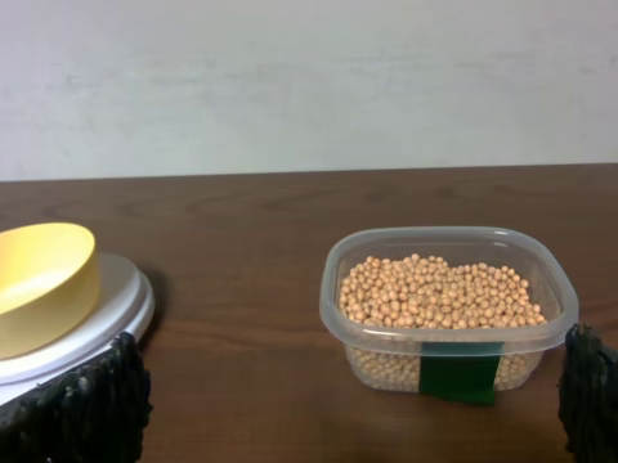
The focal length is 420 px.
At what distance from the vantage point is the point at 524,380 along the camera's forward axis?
0.257m

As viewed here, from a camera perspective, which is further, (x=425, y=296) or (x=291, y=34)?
(x=291, y=34)

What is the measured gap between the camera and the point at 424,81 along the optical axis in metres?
0.532

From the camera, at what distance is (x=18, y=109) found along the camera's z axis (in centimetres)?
63.3

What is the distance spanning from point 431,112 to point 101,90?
45.7 centimetres

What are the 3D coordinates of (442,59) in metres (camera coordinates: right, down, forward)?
(0.170, -0.219, 0.516)

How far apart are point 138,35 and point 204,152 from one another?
0.554ft

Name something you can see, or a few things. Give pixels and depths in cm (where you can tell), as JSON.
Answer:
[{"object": "pale-yellow bowl", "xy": [9, 286], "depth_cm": 35.4}, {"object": "clear plastic tub", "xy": [363, 341]}, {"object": "white scale", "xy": [119, 315], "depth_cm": 33.2}]

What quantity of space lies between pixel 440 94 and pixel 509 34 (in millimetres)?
106

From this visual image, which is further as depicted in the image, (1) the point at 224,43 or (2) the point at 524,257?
(1) the point at 224,43

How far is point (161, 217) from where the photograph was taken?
54.8 cm

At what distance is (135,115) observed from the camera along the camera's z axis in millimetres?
613

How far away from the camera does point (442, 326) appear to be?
25.3 cm

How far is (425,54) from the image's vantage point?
51.5cm

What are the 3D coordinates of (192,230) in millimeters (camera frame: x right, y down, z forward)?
(-136, -1, 508)

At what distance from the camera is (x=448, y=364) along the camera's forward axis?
244 millimetres

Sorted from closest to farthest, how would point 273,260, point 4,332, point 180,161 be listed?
point 4,332 < point 273,260 < point 180,161

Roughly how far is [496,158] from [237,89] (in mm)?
373
